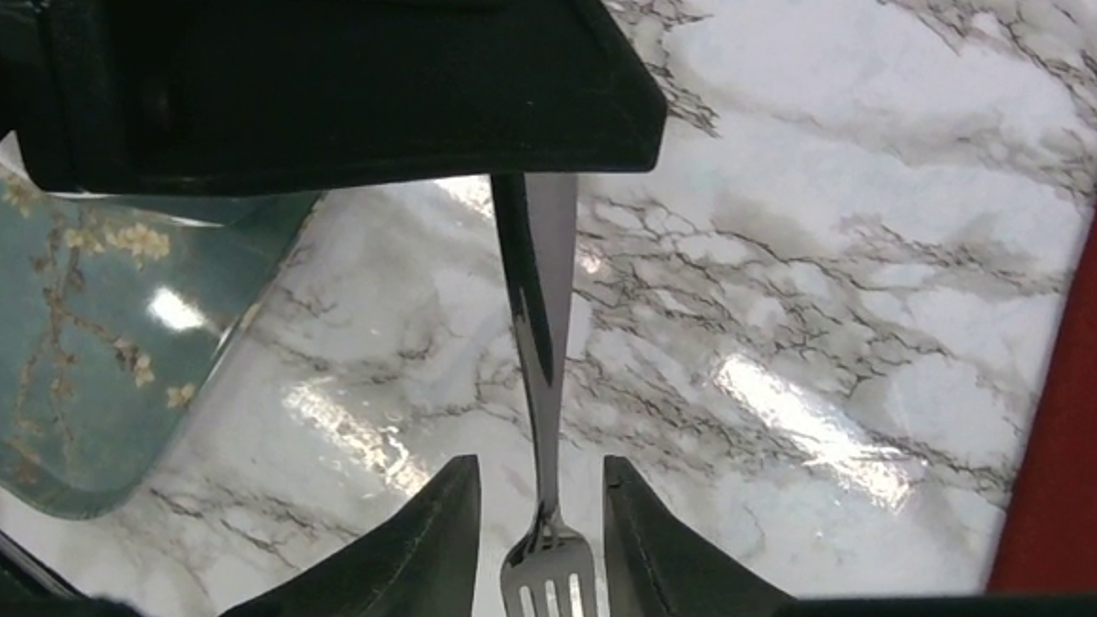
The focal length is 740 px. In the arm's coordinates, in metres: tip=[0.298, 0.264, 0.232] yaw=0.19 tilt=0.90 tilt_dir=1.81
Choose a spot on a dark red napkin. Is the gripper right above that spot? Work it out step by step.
Dark red napkin: at (1086, 527)
Spot straight below the gripper: (580, 426)
Offset right in the image: about 0.239 m
Offset up in the image: about -0.049 m
Image right, in the arm's axes = (cos(yaw), sin(yaw)) = (cos(0.19), sin(0.19)) = (0.982, 0.189)
Image up, in the arm's axes = (-sin(yaw), cos(yaw)) = (-0.189, 0.982)
Move = offset right * image right + offset up * image up = 0.239 * (0.982, 0.189) + (-0.049) * (-0.189, 0.982) = (0.244, -0.003) m
Target = tip + move = (0.298, 0.264) + (0.244, -0.003) = (0.542, 0.261) m
Length of the move = sqrt(0.244^2 + (-0.003)^2) = 0.244 m
Lined up (within 0.02 m)? 0.244 >= 0.02, so no
